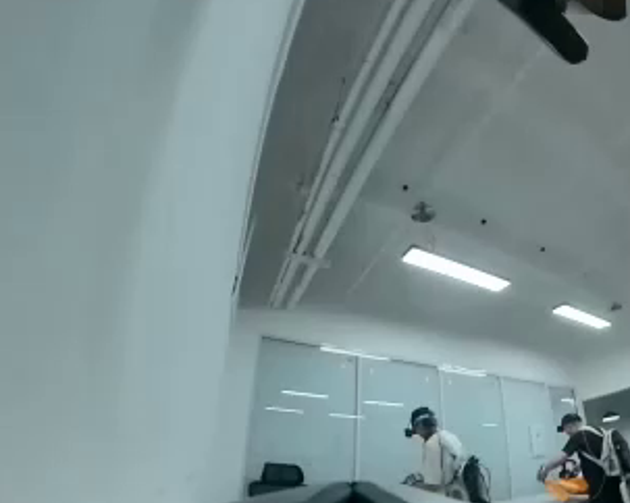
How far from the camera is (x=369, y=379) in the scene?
2.959 m

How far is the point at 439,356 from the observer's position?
3362 mm

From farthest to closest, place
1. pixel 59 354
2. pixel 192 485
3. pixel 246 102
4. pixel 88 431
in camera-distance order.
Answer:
pixel 192 485 → pixel 246 102 → pixel 88 431 → pixel 59 354

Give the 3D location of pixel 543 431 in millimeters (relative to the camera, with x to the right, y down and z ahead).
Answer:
(3157, 2326, 3149)

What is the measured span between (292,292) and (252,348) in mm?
652

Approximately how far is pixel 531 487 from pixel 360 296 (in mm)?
3297

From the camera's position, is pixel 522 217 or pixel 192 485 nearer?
pixel 192 485

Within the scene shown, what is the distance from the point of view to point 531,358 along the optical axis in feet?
12.591

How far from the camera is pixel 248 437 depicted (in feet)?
7.678

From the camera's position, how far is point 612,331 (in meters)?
3.945

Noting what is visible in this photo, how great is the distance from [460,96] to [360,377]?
2.659 meters

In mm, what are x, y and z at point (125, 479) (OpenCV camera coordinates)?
(-218, 235, 260)

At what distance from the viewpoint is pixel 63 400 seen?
0.156 meters

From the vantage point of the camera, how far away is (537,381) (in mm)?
3630

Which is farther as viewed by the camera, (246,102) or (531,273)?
(531,273)

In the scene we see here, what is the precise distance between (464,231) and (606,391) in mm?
3823

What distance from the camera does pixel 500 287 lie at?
2729mm

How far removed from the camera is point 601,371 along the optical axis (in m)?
3.763

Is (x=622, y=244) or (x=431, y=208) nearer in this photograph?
(x=431, y=208)

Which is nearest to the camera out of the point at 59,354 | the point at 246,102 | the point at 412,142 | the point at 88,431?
the point at 59,354

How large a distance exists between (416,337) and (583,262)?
2.602 meters

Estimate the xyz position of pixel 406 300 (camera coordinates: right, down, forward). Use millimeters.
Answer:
(1112, 571, 3682)

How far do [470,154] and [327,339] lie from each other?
2.216 meters
